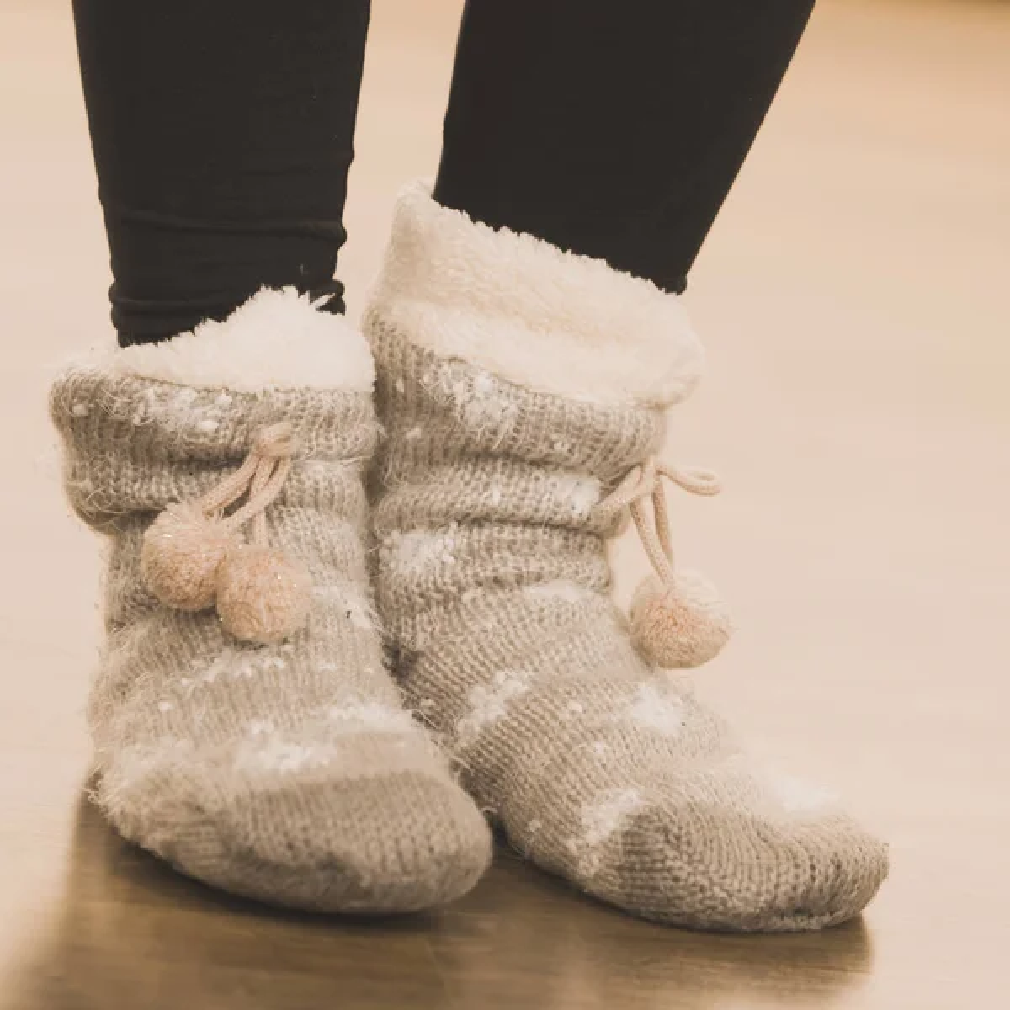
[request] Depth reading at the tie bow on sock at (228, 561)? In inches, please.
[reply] 35 inches
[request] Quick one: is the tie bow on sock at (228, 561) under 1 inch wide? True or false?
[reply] false
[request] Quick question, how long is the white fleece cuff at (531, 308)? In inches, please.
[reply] 4 inches
